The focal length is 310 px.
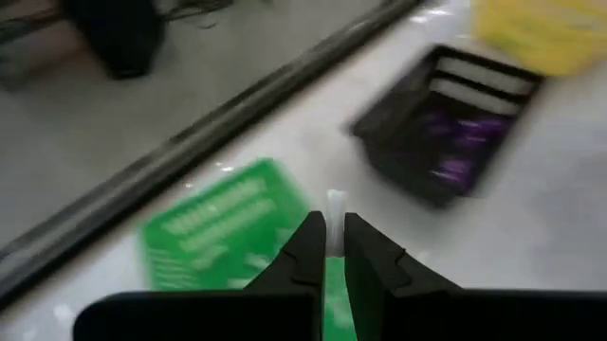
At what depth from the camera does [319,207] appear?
0.28m

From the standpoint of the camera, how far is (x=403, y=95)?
0.30m

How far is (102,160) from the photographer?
1.57 meters

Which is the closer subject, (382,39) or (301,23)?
(382,39)

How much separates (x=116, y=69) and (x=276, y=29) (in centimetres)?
109.0

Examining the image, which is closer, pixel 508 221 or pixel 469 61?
pixel 508 221

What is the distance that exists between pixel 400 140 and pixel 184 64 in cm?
209.5

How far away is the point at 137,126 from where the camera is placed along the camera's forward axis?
1.70 m

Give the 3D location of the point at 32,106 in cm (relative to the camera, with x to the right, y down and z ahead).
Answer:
(-175.9, -43.0, 195.4)

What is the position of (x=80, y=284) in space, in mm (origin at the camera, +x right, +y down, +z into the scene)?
(-195, 96, 262)

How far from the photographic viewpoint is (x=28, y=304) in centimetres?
25.6

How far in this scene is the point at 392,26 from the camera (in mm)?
437

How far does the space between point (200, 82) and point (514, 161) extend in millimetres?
1917

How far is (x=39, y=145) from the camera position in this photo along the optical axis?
1.71 m

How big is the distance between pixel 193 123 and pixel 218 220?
1.56m

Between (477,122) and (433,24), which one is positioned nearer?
(477,122)

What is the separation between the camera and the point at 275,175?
9.46 inches

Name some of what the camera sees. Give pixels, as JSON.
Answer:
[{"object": "little white trinket", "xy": [334, 220]}]
